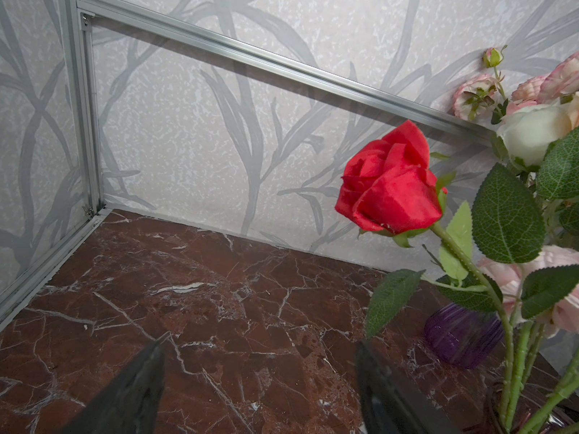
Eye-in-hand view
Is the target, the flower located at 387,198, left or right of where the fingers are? right
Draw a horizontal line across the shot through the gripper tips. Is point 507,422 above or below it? below
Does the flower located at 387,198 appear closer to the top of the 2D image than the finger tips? yes
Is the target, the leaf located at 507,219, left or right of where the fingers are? right
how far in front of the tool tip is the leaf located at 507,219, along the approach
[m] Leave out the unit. 0.090
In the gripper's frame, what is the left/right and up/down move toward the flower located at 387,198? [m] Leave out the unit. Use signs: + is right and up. [0.063, 0.042]
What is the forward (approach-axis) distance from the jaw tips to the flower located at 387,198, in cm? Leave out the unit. 4.7
